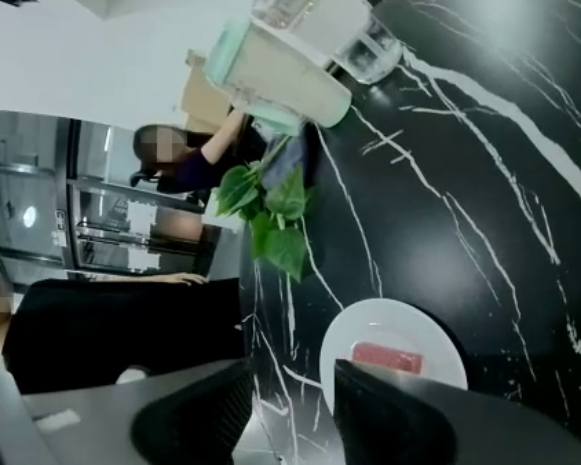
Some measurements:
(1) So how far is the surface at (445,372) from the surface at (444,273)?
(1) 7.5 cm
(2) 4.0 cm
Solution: (1)
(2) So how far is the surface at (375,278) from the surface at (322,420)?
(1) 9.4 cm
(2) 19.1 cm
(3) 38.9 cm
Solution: (2)
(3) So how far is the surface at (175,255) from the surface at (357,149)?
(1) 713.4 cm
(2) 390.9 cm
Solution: (2)
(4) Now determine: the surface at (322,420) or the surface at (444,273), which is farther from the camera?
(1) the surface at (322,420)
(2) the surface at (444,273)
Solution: (1)
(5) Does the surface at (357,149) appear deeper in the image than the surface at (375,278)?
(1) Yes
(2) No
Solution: (1)
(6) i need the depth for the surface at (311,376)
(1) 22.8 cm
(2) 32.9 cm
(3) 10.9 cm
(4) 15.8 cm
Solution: (1)
